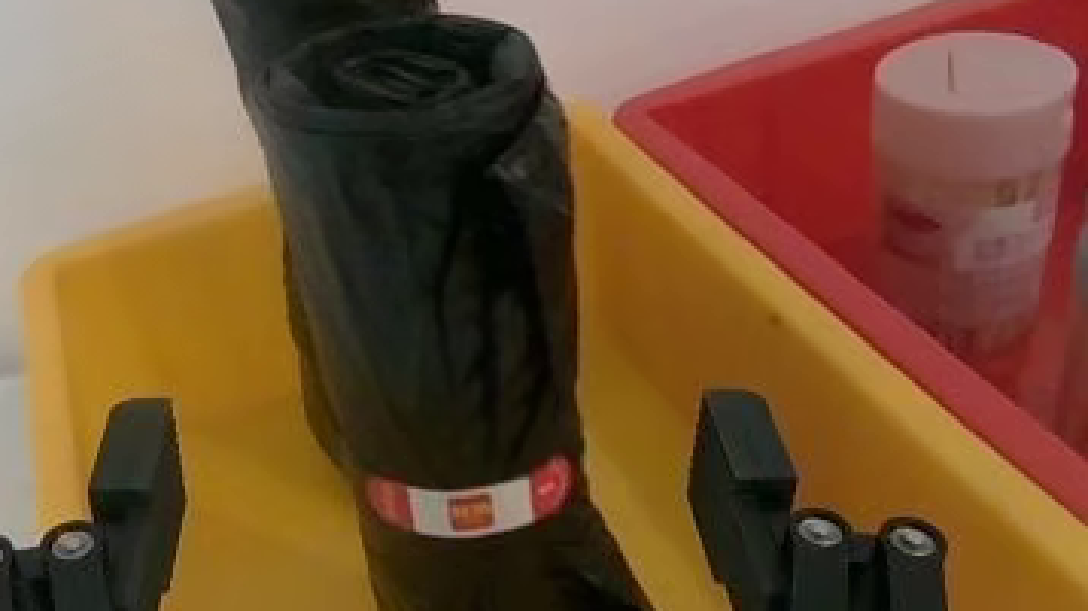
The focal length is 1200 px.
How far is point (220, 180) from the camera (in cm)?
41.9
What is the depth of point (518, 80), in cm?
17.5
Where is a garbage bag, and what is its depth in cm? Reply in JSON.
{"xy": [417, 141], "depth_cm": 16.9}
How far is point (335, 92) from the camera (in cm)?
18.8
